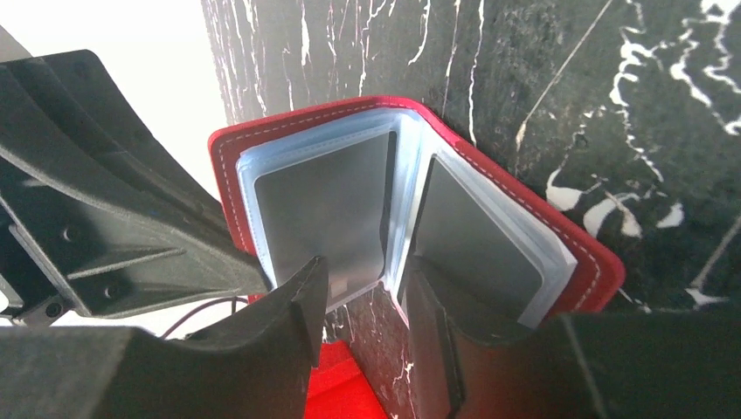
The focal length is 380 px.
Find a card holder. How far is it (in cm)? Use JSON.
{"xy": [356, 185], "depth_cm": 14.0}
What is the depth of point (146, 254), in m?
0.147
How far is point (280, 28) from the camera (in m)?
0.246
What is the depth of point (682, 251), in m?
0.073
